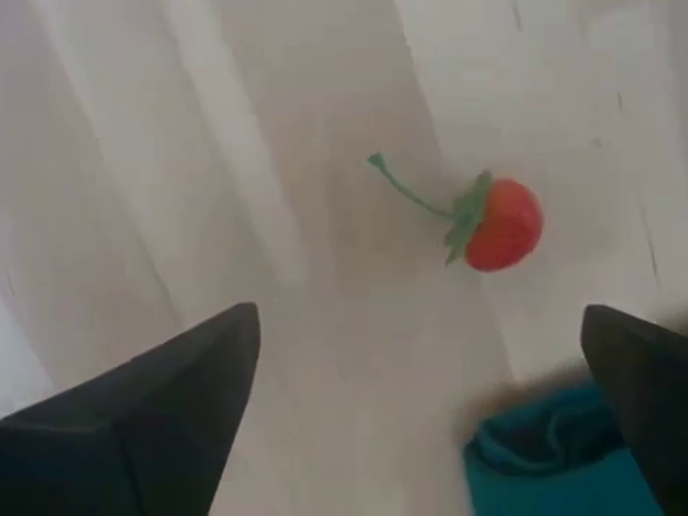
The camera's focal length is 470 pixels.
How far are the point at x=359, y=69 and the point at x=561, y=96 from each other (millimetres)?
About 61 mm.
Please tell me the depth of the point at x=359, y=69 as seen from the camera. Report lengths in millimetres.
Close to 135 mm.
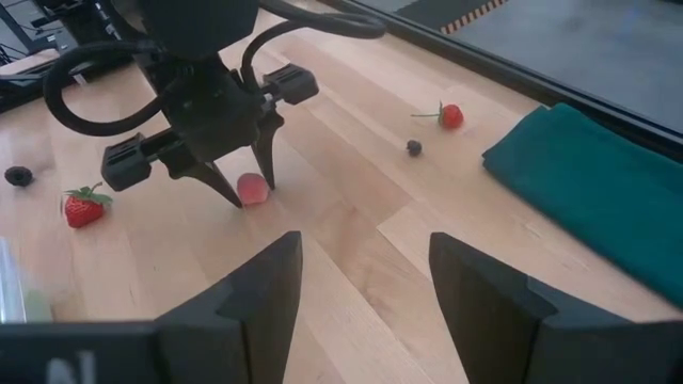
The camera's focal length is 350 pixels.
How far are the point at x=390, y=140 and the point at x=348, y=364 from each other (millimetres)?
About 228 mm.
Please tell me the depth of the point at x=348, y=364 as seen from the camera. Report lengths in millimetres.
Close to 234 mm.
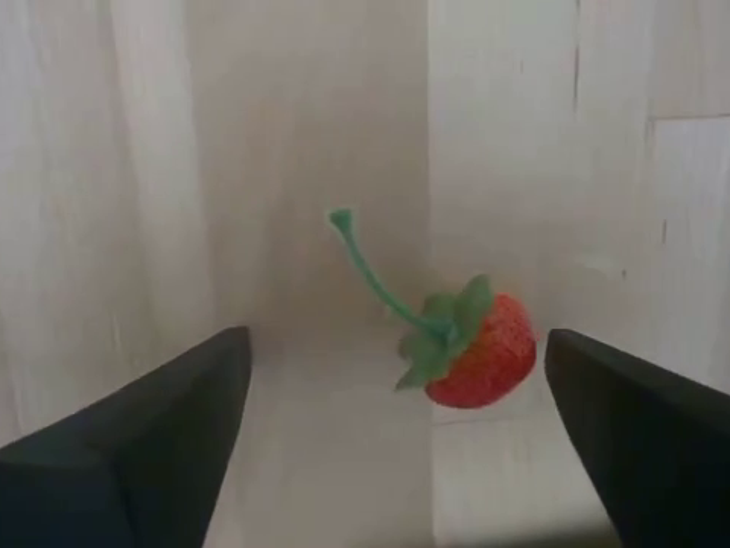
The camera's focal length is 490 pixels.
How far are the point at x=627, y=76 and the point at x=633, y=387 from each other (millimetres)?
About 69 mm.
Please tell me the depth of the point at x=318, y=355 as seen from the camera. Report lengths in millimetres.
Close to 113 mm.
